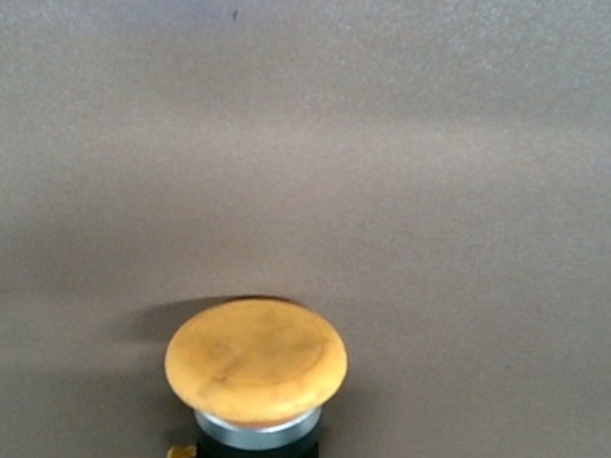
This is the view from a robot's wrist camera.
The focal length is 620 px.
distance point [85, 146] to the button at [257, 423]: 68 millimetres
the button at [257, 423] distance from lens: 126 millimetres
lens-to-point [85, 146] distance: 129 millimetres
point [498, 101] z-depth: 134 millimetres
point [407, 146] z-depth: 136 millimetres
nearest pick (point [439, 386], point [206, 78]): Point [206, 78]
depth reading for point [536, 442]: 171 millimetres
